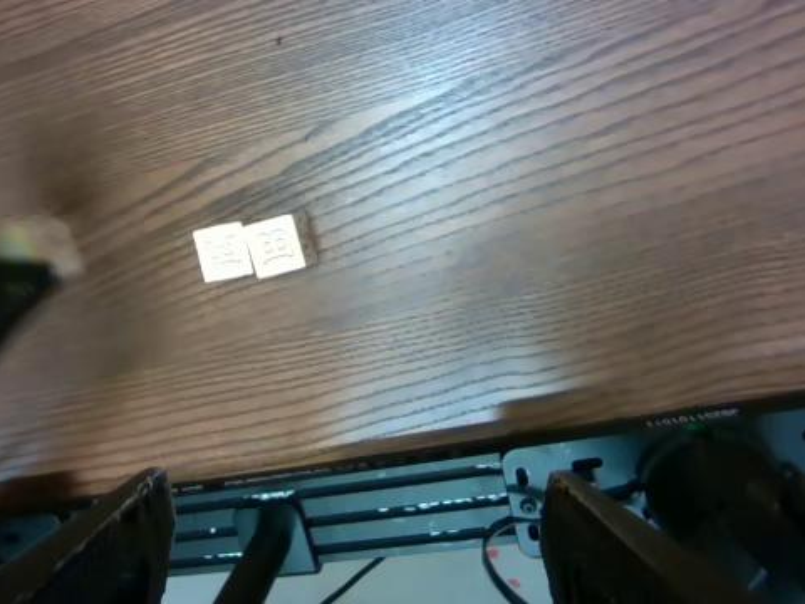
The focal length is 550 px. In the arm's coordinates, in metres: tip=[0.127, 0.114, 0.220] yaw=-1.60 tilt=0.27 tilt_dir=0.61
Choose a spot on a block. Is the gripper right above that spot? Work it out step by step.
Block: pixel (218, 240)
Where the gripper would land: (420, 276)
Error right in the image ~ -0.113 m
Error up in the image ~ 0.021 m
Image right, in the arm's axes = (cos(yaw), sin(yaw)) = (cos(-1.60), sin(-1.60)) = (-0.029, -1.000)
Image up, in the arm's axes = (-sin(yaw), cos(yaw)) = (1.000, -0.029)
Move = error right * image right + error up * image up = -0.113 * (-0.029, -1.000) + 0.021 * (1.000, -0.029) = (0.024, 0.112) m
Goal = tip + move = (0.127, 0.114) + (0.024, 0.112) = (0.151, 0.226) m
Length of the move = sqrt(0.024**2 + 0.112**2) = 0.115 m
Lined up (within 0.02 m)? 0.115 >= 0.02, so no
